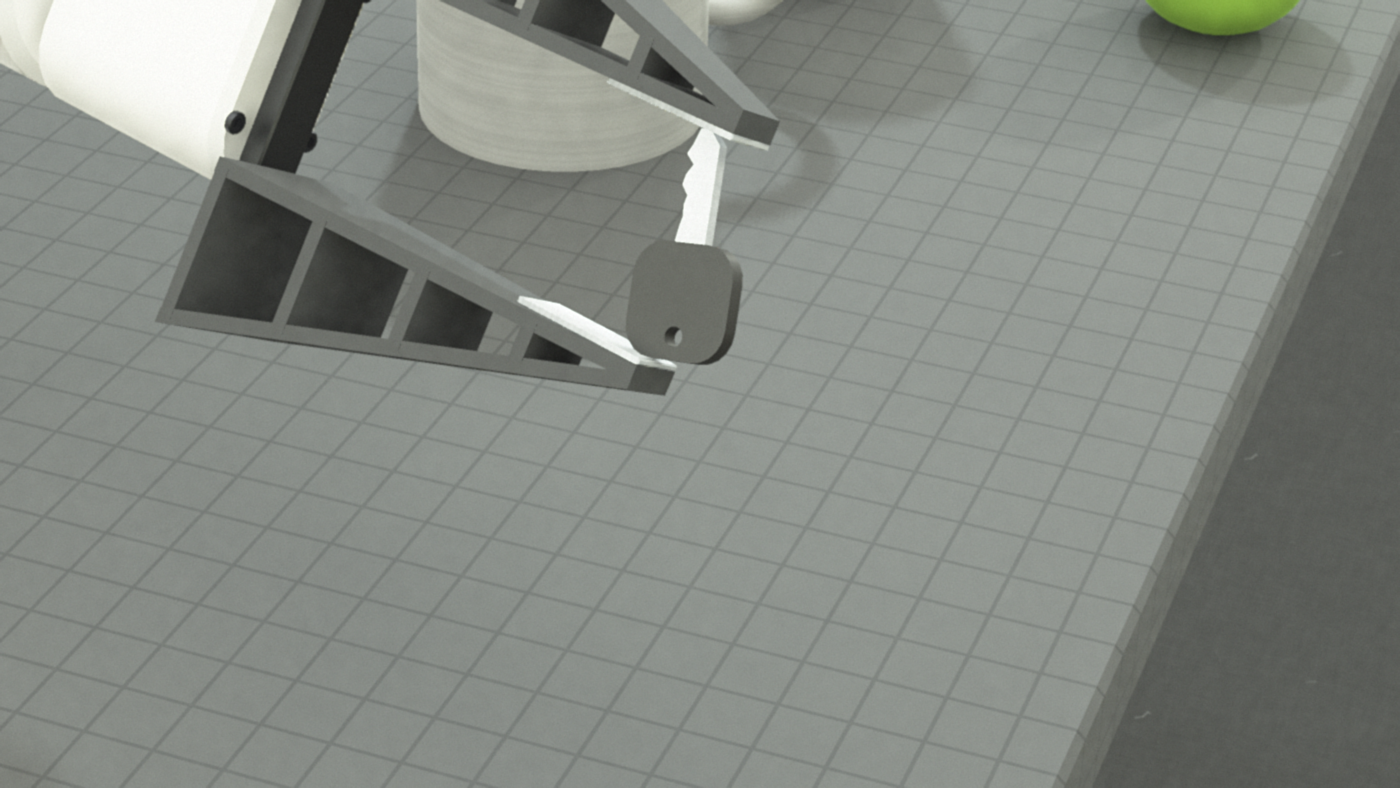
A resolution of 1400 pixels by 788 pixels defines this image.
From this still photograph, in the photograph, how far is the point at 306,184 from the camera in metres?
0.632

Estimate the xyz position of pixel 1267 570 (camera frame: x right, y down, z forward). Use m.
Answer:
(0.422, 0.131, 2.275)

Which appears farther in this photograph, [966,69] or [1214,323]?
[966,69]

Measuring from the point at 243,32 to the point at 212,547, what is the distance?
142 mm

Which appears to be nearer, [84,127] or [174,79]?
[174,79]

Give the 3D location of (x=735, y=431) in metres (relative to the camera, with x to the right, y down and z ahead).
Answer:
(0.009, 0.009, 0.760)

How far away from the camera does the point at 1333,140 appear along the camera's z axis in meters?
0.905

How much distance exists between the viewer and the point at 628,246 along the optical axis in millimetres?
839

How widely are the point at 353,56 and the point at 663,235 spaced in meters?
0.144

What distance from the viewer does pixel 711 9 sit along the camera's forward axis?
90.3cm

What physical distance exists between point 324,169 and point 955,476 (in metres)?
0.227

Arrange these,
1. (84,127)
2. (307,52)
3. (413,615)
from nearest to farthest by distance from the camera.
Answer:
1. (307,52)
2. (413,615)
3. (84,127)

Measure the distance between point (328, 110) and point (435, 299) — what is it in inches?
12.36

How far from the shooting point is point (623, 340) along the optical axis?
590mm

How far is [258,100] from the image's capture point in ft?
2.071

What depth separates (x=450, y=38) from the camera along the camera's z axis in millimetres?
867

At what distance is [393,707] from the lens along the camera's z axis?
2.173 feet

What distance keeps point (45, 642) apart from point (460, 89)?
25.2 cm

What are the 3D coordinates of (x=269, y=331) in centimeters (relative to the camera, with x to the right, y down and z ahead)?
(-8.6, -1.3, 61.2)

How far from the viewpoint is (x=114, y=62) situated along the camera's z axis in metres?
0.642

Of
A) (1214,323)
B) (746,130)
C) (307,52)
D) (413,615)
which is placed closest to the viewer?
(746,130)

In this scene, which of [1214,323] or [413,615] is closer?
[413,615]

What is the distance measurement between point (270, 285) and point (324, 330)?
41 mm
